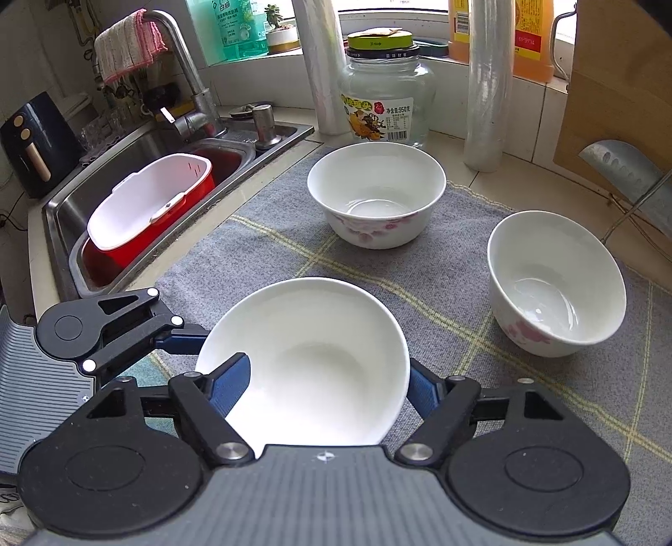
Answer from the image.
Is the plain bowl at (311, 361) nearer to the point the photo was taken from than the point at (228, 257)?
yes
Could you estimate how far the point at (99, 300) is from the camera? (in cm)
Along the camera's viewing axis, the point at (99, 300) is 14.9cm out.
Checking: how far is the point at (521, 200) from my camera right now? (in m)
The camera sees the point at (521, 200) at a depth of 0.272m.
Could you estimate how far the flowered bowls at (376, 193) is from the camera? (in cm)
The range from the camera to the flowered bowls at (376, 193) is 28.4cm.
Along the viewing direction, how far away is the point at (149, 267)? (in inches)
The point at (149, 267) has a depth from the camera of 12.0in.
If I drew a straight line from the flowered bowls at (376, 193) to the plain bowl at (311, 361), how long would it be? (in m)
Between the flowered bowls at (376, 193) and the plain bowl at (311, 361), the distance is 0.181m.
